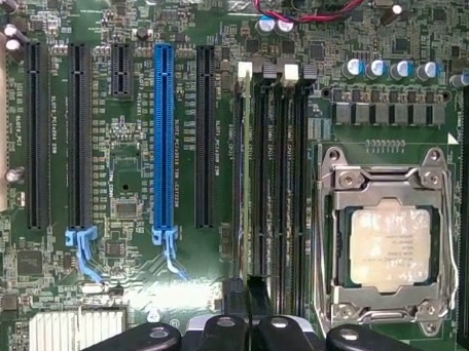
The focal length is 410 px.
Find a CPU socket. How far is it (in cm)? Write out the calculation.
Location: (386, 269)
Edge pixels: (385, 321), (386, 166)
Size in pixels = √((386 − 385)² + (321 − 166)²) = 155 px
Physical size ≈ 8.2 cm
Distance from the camera = focal length × physical size / size in pixels = 410 × 8.2 / 155 = 21.7 cm
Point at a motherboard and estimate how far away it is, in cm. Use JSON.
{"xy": [157, 141], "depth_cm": 19.8}
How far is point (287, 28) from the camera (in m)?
0.202
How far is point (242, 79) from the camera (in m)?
0.192
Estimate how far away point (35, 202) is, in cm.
19.4
